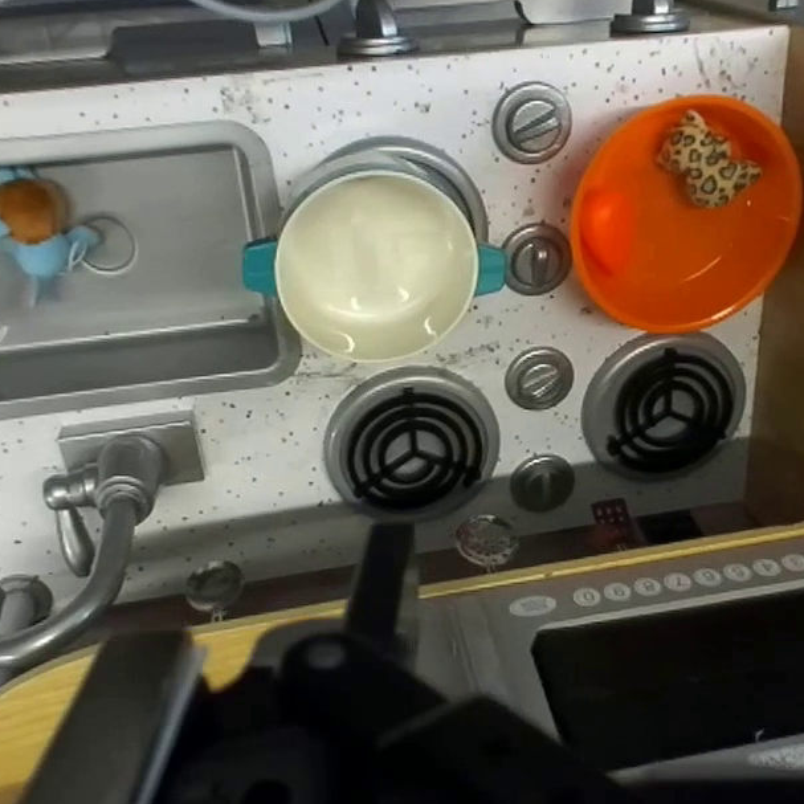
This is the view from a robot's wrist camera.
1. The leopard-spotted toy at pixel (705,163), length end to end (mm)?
At full length, the leopard-spotted toy at pixel (705,163) measures close to 66 mm.
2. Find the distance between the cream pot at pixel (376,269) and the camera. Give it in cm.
The z-distance from the camera to the cream pot at pixel (376,269) is 64.7 cm.
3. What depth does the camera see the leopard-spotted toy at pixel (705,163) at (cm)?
The leopard-spotted toy at pixel (705,163) appears at a camera distance of 65.5 cm.
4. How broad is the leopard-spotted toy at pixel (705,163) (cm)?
The width of the leopard-spotted toy at pixel (705,163) is 4.2 cm.
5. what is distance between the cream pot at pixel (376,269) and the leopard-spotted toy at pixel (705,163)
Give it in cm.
The cream pot at pixel (376,269) and the leopard-spotted toy at pixel (705,163) are 23.2 cm apart.
